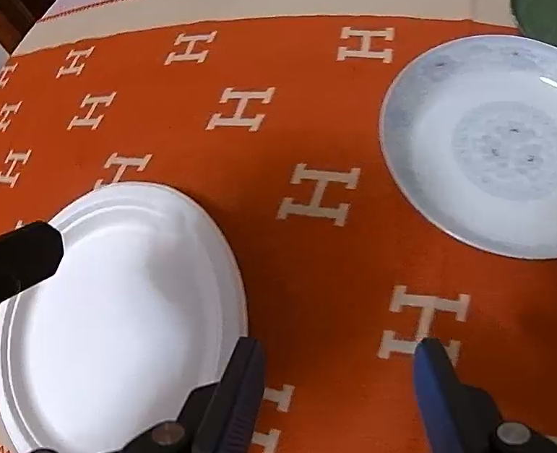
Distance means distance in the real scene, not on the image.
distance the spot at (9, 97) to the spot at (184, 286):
0.429 metres
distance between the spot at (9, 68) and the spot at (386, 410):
0.654 metres
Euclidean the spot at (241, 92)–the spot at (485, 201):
0.216 metres
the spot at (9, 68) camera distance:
0.542 metres
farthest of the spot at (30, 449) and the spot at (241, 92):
the spot at (241, 92)
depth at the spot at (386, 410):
0.226 metres
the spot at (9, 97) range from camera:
0.500 metres
